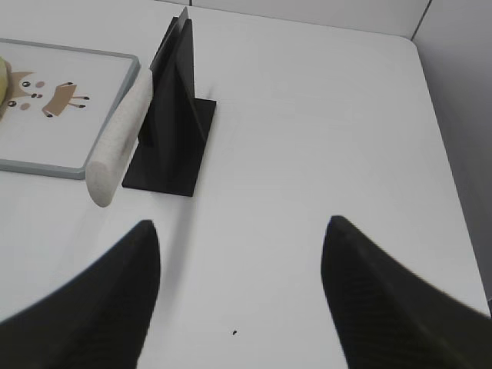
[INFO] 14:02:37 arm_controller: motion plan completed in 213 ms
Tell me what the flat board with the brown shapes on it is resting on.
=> It is resting on the white tabletop.
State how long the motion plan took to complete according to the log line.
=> 213 ms
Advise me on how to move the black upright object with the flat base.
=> Grip its upright part firmly from both sides and lift it straight up, keeping the base level so it doesn't tip.
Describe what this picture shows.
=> A mostly empty white table has a black upright object with a flat base, a long pale rounded object beside it, and a grey-edged white board with brown shapes at the left, with two dark, blurry gripper fingers at the bottom.
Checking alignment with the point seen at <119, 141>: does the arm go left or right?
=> left
